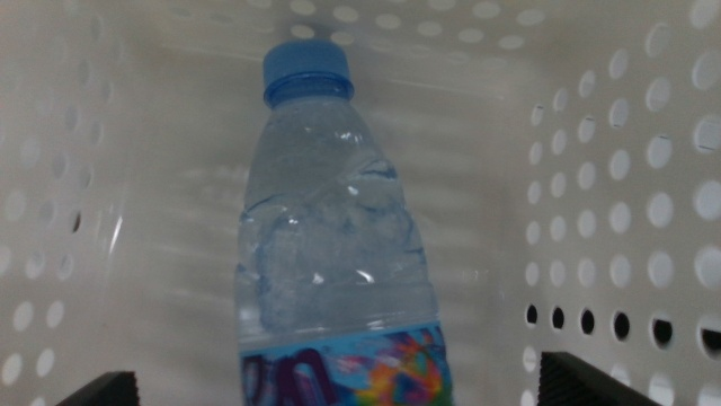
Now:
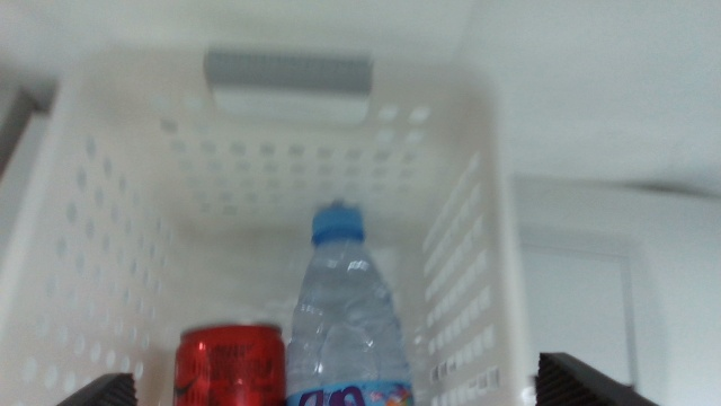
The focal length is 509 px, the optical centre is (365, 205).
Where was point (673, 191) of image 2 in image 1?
out of view
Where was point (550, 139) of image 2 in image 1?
out of view
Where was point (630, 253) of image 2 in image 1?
out of view
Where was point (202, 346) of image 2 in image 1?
moved
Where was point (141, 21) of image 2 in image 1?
out of view
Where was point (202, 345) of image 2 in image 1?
moved
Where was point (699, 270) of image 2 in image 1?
out of view
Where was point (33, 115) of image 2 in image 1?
out of view
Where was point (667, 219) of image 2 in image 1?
out of view
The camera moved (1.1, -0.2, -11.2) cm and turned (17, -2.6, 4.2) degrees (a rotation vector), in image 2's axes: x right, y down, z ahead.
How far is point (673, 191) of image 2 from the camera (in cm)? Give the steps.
Match in image 1: out of view, so can't triangulate
Estimated depth ≈ 35.9 cm
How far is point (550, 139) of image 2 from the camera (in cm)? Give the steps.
Match in image 1: out of view, so can't triangulate
Estimated depth ≈ 31.3 cm
